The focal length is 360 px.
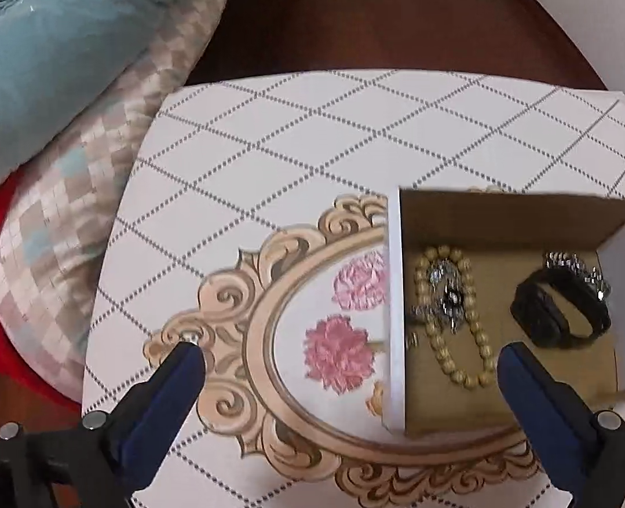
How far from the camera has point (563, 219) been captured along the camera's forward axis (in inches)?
7.15

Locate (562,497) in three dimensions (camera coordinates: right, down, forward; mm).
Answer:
(159, 166, 149)

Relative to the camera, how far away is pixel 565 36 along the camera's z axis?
88.5 cm

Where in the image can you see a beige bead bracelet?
(456, 357)

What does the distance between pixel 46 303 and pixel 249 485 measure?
0.740ft

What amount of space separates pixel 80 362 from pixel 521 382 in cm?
32.5

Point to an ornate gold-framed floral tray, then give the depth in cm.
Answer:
(254, 369), 21.7 cm

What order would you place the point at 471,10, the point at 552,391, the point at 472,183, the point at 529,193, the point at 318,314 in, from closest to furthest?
the point at 552,391 → the point at 529,193 → the point at 318,314 → the point at 472,183 → the point at 471,10

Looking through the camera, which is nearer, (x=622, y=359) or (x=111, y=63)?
(x=622, y=359)

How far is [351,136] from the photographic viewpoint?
284mm

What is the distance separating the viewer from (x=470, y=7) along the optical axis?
3.626ft

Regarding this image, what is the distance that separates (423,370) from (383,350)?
28 mm

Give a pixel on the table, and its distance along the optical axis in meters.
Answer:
(289, 149), 0.285 meters

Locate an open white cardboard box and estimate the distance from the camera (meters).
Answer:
[395,311], 0.150 meters

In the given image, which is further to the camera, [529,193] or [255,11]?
[255,11]

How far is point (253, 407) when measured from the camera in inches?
8.15

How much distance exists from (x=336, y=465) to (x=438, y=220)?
160 millimetres

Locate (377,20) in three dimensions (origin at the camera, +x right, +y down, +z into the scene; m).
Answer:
(0.218, -0.854, 1.085)

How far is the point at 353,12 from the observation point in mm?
1123

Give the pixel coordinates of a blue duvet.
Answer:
(28, 39)

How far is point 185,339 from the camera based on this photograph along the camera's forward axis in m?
0.230

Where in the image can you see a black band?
(557, 314)

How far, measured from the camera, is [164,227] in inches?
10.58
